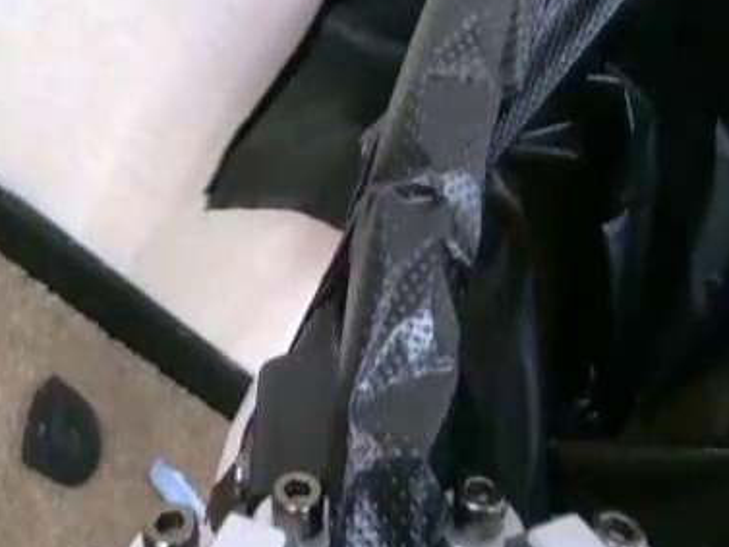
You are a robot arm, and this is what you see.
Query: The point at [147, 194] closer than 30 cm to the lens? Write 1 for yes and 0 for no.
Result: 0
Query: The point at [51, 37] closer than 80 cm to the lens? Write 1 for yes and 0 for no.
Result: 1
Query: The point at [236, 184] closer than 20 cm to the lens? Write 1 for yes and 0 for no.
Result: 0
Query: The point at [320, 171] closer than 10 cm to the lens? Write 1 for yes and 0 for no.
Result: 0
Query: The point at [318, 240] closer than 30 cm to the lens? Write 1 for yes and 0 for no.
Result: 0
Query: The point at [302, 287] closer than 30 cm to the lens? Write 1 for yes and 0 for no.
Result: 0
